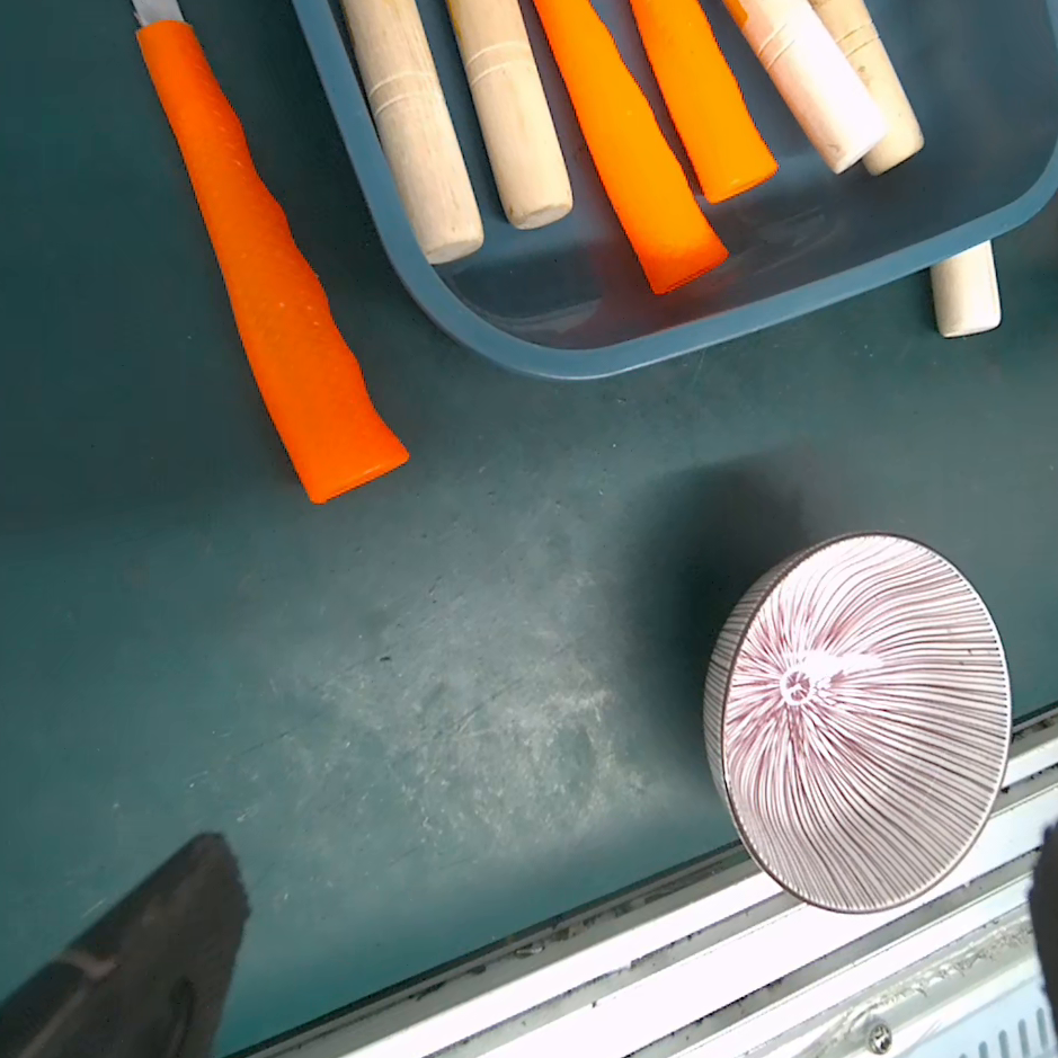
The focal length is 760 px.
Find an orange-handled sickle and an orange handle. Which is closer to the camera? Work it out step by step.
Orange-handled sickle: pixel (698, 82), depth: about 27.1 cm
Orange handle: pixel (344, 449), depth: about 23.2 cm
Comparison: 23.2 < 27.1
Closer to the camera: orange handle
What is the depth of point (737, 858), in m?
0.29
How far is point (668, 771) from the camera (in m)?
0.28
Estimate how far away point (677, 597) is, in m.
0.28
